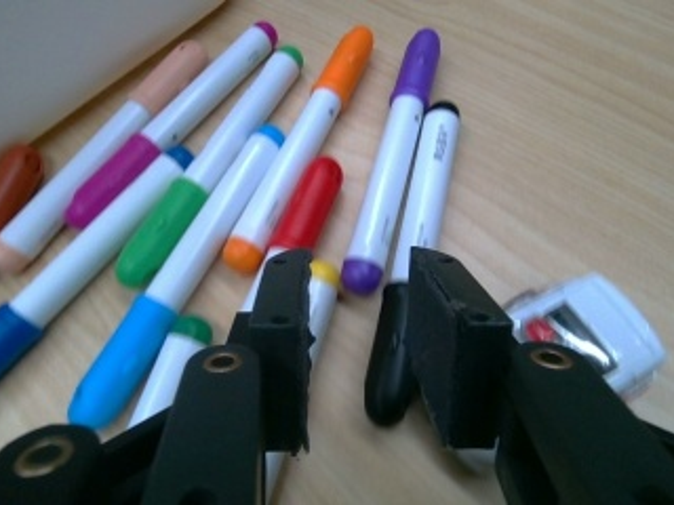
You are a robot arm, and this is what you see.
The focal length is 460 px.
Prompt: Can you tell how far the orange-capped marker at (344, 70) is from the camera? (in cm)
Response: ~20 centimeters

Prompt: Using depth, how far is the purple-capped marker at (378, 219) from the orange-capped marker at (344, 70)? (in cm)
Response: ~8 centimeters

